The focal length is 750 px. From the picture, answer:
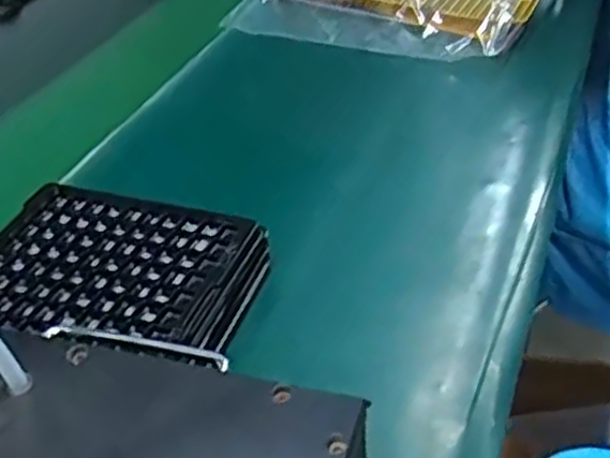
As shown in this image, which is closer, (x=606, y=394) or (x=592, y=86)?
(x=592, y=86)

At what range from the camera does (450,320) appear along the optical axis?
17.97 inches

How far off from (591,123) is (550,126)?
1.055 ft

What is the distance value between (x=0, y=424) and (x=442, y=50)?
52.9 cm

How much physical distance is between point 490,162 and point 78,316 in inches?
12.28

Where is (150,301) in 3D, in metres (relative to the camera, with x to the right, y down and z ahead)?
(-0.086, 0.040, 0.443)

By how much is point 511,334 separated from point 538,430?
0.592 m

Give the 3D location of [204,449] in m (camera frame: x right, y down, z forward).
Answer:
(-0.034, 0.077, 0.276)

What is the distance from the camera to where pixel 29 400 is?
29.9 centimetres

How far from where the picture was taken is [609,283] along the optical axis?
0.949 m

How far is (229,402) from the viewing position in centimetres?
29.1

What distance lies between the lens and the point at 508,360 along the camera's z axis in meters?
0.426

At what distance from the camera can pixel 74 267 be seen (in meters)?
0.469

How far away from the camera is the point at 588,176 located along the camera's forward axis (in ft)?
2.855

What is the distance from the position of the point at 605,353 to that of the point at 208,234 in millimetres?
976

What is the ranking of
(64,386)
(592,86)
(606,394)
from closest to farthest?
1. (64,386)
2. (592,86)
3. (606,394)

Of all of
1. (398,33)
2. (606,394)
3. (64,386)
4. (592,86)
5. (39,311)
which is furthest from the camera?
(606,394)

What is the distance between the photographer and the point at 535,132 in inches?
22.69

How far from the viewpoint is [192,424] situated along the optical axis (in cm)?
28.6

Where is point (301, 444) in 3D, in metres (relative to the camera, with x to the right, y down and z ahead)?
(0.000, 0.076, 0.274)

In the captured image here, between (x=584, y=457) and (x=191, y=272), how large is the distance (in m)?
0.265

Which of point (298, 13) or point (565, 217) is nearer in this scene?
point (298, 13)
